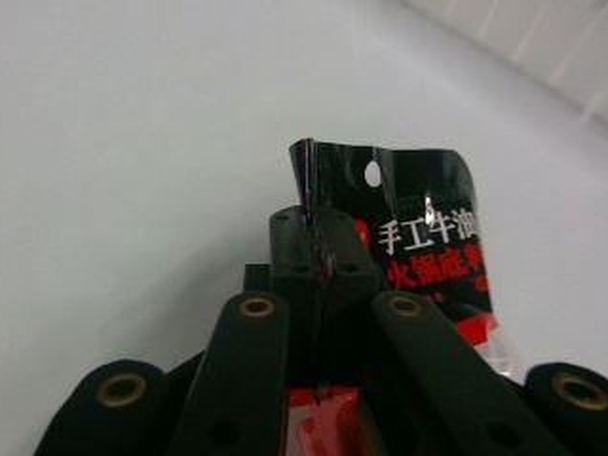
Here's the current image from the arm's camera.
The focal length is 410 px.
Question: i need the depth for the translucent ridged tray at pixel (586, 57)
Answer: 0.230 m

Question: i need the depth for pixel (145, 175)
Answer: 0.198 m

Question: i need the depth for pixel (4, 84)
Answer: 0.215 m

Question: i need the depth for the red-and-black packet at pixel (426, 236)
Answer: 0.114 m

